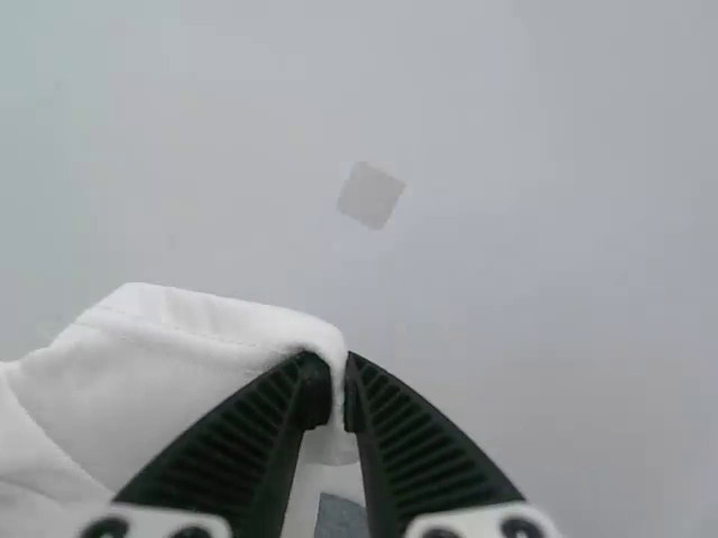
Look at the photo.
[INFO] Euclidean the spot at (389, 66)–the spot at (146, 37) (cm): 24.3
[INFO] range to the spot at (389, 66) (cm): 50.3
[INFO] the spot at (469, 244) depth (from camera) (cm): 55.5
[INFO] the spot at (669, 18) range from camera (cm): 48.6
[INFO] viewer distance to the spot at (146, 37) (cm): 50.3
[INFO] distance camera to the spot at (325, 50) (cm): 50.1
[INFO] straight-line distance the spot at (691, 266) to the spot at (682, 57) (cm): 21.7
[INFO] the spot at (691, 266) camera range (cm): 55.4
